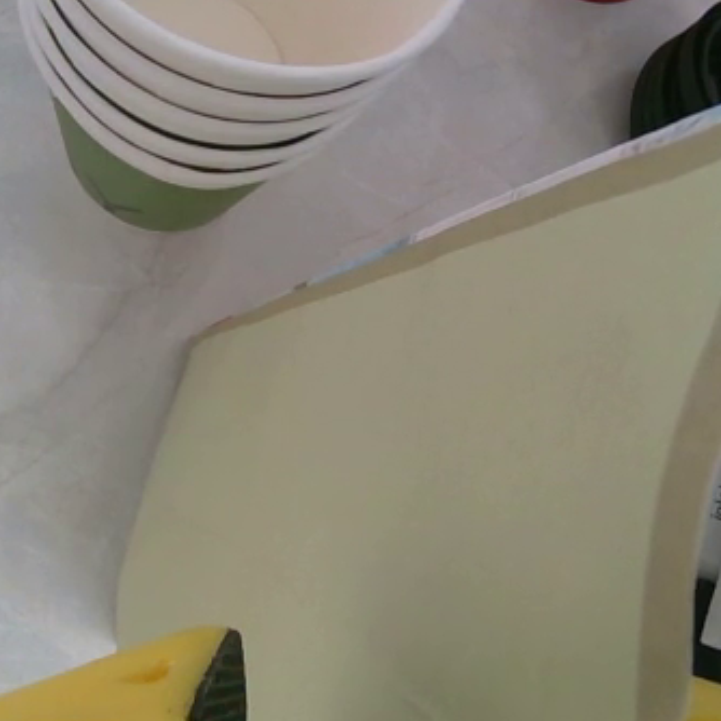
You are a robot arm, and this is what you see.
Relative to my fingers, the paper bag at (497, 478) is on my right.
